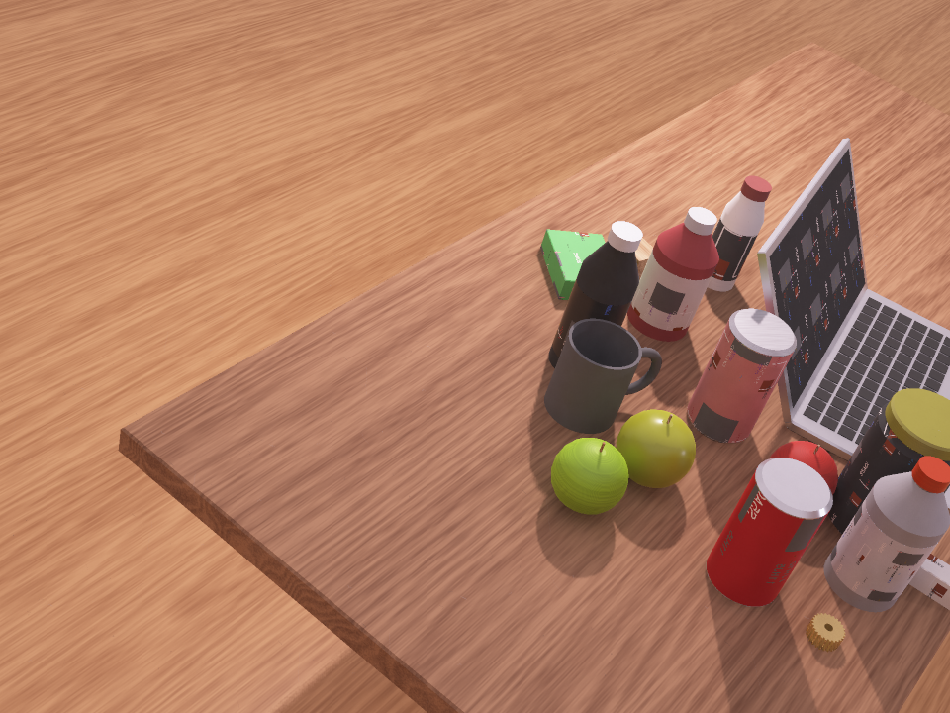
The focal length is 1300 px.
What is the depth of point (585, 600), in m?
1.065
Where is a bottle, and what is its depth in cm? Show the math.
Pixel: (676, 277)
Opposite edges: (650, 337), (705, 209)
Size in the image = √((705 - 650)² + (337 - 209)²) = 139 px
Actual size ≈ 14.7 cm
Depth = focal length · actual size / size in the image = 1300 · 14.7 / 139 = 137.5 cm
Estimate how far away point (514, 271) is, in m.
1.385
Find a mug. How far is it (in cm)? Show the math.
Pixel: (591, 384)
Opposite edges: (562, 425), (628, 331)
Size in the image = √((628 - 562)² + (425 - 331)²) = 115 px
Actual size ≈ 10.8 cm
Depth = focal length · actual size / size in the image = 1300 · 10.8 / 115 = 122.1 cm
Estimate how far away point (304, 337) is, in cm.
122.4
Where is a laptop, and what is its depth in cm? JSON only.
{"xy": [841, 319], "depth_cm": 142.4}
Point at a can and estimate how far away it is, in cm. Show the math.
Pixel: (768, 531)
Opposite edges: (730, 599), (806, 466)
Size in the image = √((806 - 730)² + (599 - 466)²) = 153 px
Actual size ≈ 13.1 cm
Depth = focal length · actual size / size in the image = 1300 · 13.1 / 153 = 111.3 cm
